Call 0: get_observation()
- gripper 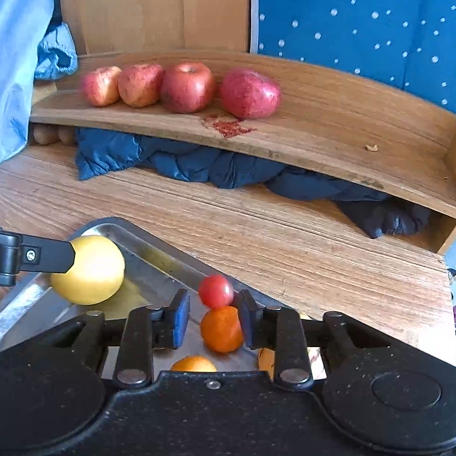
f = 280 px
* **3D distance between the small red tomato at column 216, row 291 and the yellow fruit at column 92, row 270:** 9.3 cm
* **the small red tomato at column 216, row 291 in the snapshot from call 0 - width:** 2.4 cm
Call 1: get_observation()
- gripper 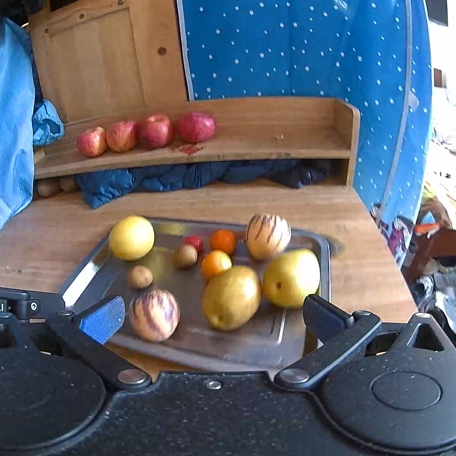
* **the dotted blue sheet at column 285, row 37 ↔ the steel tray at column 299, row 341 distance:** 47.9 cm
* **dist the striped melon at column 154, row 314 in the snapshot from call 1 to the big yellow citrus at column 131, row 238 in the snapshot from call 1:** 12.9 cm
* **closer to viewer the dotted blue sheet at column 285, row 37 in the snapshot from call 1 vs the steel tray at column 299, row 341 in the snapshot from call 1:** the steel tray
